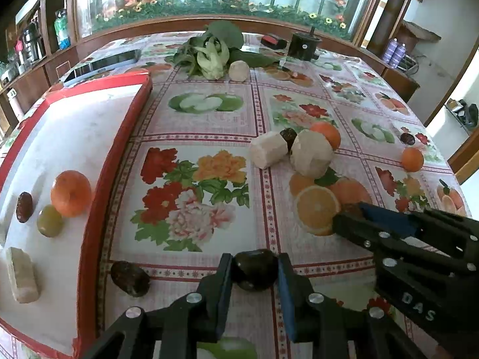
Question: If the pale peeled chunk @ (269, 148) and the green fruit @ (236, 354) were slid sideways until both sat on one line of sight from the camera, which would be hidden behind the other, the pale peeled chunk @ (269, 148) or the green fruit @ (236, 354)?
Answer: the pale peeled chunk

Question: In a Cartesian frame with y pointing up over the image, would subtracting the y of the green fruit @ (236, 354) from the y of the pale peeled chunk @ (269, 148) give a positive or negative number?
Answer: positive

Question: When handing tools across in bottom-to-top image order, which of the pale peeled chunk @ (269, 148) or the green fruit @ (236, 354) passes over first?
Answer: the green fruit

